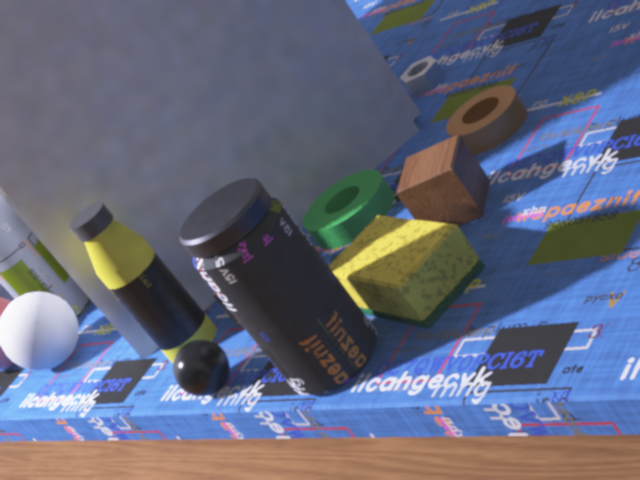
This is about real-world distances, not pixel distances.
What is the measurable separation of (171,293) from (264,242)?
20.7 centimetres

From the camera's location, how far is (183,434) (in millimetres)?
969

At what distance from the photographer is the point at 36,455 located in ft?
8.503

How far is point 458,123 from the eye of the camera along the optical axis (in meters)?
1.006

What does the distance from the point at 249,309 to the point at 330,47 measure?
0.303 meters

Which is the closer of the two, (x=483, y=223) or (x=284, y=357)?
(x=284, y=357)

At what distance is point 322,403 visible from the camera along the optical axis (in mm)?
844

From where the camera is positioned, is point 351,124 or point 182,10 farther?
point 351,124

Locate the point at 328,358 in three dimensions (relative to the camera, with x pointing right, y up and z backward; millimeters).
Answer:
(5, -74, -830)

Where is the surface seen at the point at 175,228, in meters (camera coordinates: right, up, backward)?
(-0.112, 0.009, -1.034)

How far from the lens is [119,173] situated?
1.008 metres

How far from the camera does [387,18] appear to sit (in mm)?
1353

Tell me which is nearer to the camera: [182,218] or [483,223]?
[483,223]

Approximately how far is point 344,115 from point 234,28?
11.5 cm

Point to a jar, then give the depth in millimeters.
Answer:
(278,287), 806 millimeters

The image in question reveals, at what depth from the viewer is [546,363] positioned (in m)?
0.739

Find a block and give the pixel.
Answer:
[444,184]

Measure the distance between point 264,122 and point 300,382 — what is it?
26.8cm

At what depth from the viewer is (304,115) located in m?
1.049
